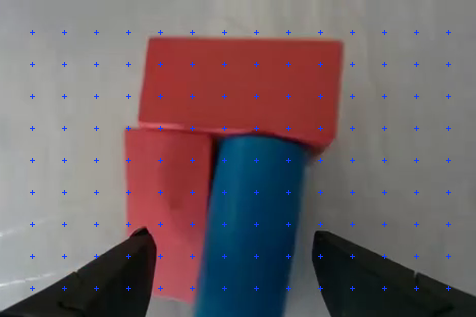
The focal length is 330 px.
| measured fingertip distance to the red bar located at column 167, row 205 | 2.8 cm |
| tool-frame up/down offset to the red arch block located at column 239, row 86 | 5.0 cm up |
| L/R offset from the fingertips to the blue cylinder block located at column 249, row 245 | 0.3 cm right |
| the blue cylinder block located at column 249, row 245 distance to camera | 10.1 cm |
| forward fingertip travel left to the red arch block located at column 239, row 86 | 1.0 cm |
